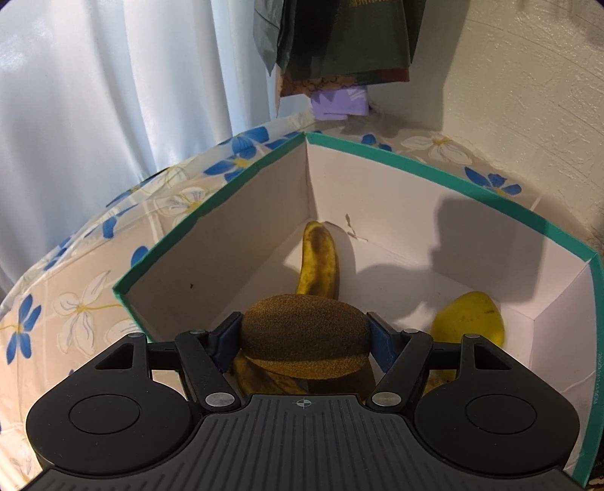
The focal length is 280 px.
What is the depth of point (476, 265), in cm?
22.6
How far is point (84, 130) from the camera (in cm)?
30.7
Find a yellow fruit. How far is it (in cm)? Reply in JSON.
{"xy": [319, 273], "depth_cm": 23.2}
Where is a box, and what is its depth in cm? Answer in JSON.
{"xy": [420, 237], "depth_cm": 25.1}
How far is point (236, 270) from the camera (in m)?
0.247
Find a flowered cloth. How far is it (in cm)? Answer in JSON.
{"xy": [63, 300], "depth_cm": 26.3}
